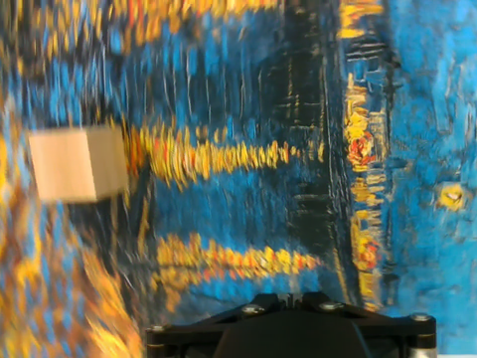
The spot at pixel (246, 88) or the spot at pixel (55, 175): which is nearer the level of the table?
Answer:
The spot at pixel (246, 88)
